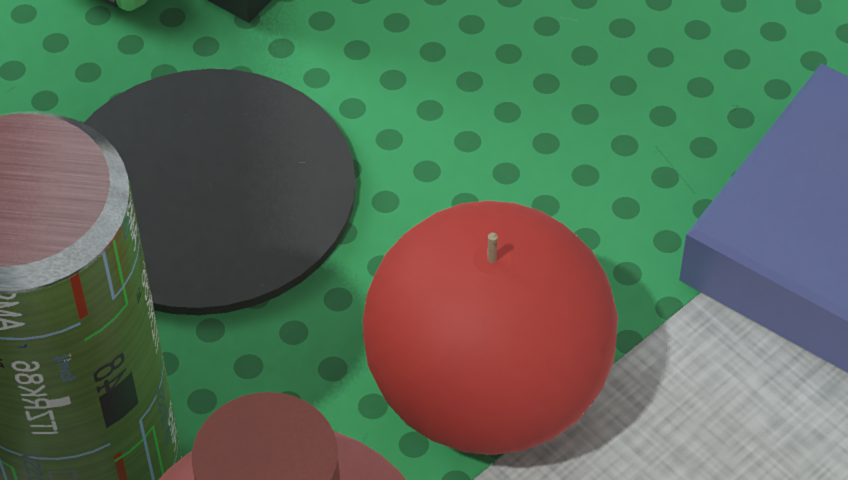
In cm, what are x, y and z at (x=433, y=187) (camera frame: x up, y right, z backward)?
(1.6, 0.3, -66.3)

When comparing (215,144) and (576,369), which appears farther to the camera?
(215,144)

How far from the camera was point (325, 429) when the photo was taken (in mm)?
440

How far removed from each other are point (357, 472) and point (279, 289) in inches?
7.03

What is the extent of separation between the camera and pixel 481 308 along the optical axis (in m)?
0.560

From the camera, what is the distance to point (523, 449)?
0.584 meters

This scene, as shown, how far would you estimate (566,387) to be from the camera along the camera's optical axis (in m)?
0.568

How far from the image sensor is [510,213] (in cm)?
58.1

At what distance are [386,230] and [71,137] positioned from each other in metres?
0.168

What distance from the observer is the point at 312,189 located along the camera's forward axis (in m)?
0.658

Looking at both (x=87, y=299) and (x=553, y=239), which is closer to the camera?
(x=87, y=299)

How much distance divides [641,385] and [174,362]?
13.7 centimetres

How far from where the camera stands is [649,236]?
652 millimetres

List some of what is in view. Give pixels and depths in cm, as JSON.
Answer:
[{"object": "coaster", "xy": [229, 185], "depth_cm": 65.9}]

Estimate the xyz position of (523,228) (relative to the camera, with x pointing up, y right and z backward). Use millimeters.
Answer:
(3, 27, -575)

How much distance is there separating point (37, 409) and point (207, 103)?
17.9 centimetres

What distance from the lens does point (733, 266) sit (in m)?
0.618

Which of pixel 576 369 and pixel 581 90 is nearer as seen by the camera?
pixel 576 369
